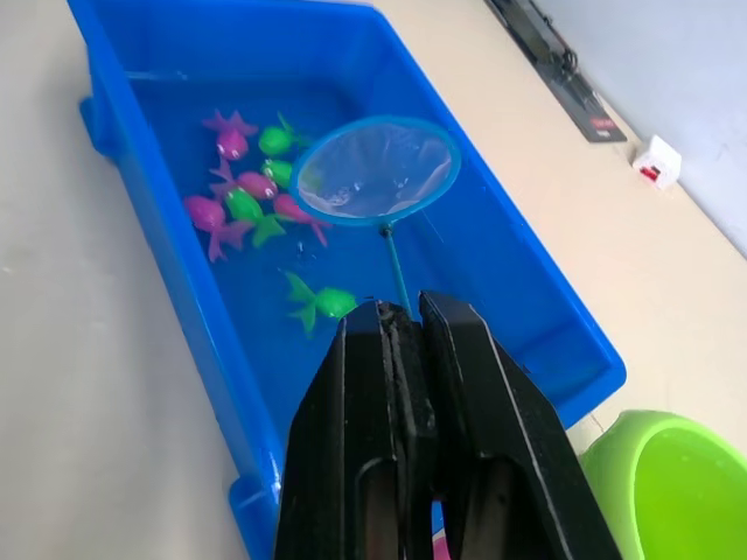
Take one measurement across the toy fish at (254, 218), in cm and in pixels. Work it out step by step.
Physical size ≈ 3.3 cm
Edge pixels: (233, 189), (269, 238)
Size in the image = √((269 − 233)² + (238 − 189)²) = 61 px
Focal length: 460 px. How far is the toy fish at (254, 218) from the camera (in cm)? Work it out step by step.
Depth = focal length × physical size / size in the image = 460 × 3.3 / 61 = 24.9 cm
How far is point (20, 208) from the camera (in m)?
0.232
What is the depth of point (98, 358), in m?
0.213
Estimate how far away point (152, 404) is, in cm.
21.1
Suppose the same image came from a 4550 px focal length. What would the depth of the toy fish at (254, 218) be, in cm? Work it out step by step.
Depth = focal length × physical size / size in the image = 4550 × 3.3 / 61 = 246.1 cm
